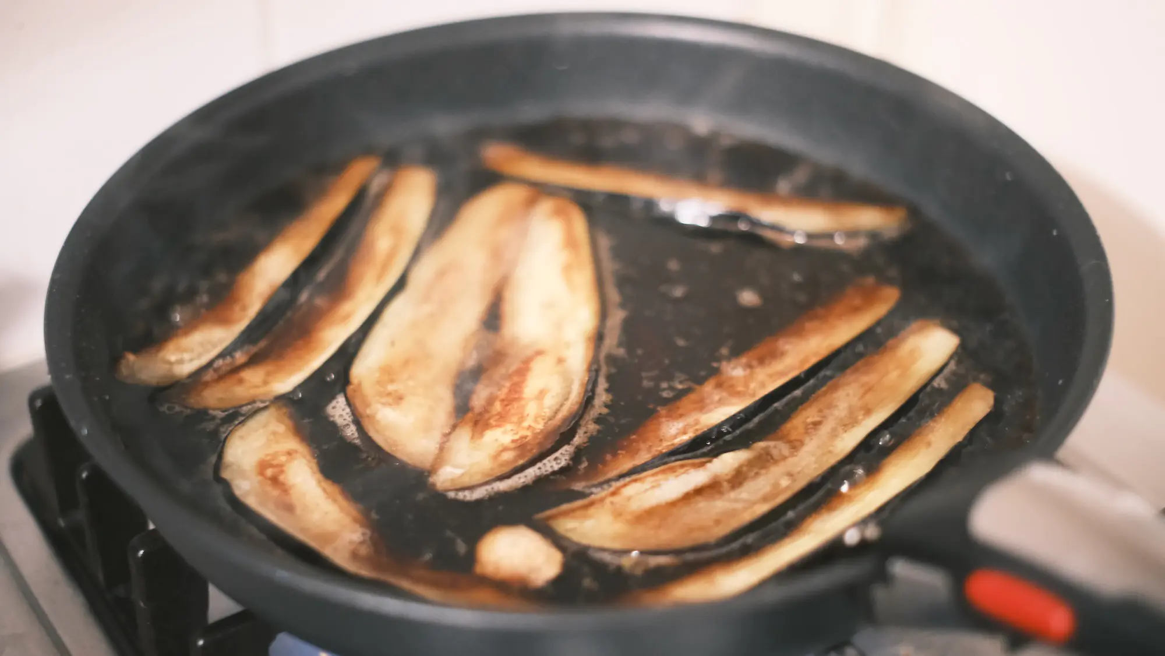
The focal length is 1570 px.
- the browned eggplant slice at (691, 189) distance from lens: 48.8 cm
